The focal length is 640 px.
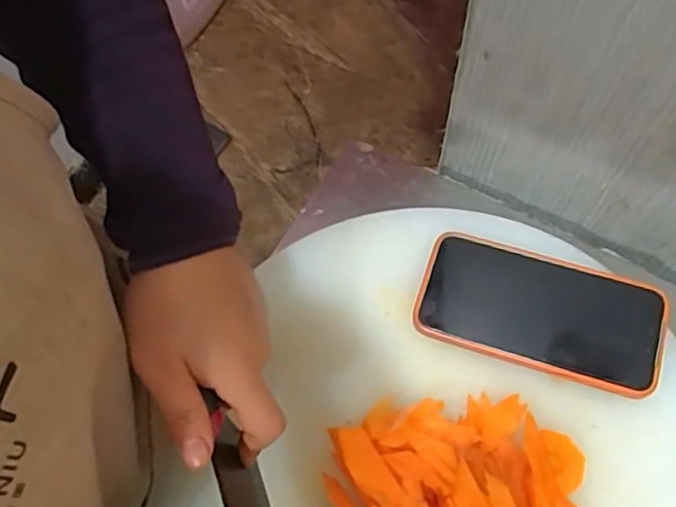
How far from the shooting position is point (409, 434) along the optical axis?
39.8 cm

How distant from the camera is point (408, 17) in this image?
1.695 metres

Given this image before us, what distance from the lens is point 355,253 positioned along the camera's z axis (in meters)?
0.471

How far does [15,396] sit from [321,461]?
0.246 m

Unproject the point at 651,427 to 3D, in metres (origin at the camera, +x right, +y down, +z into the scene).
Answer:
(0.202, 0.112, 0.402)

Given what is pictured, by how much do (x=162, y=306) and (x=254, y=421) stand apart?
0.078 meters

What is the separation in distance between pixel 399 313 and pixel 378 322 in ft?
0.053

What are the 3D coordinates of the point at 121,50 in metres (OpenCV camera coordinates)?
(-0.104, -0.098, 0.313)

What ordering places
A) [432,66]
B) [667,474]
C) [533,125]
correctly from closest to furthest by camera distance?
[667,474]
[533,125]
[432,66]

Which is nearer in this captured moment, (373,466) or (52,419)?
(52,419)

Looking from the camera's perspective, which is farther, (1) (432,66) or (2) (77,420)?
(1) (432,66)

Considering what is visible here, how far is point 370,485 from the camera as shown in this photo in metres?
0.394

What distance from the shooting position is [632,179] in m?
0.462

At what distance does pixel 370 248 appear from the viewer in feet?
1.546

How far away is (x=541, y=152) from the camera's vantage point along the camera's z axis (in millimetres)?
490

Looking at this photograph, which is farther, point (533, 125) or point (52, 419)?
point (533, 125)

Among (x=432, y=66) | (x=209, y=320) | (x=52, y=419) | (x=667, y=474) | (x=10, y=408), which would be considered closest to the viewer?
(x=10, y=408)

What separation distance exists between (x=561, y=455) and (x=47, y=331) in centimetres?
31.6

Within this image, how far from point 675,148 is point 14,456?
16.04 inches

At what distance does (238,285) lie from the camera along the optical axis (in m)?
0.332

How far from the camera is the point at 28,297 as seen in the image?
0.679 ft

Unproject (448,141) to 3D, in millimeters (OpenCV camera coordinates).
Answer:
(94, -96, 541)

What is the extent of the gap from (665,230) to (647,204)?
3.2 centimetres
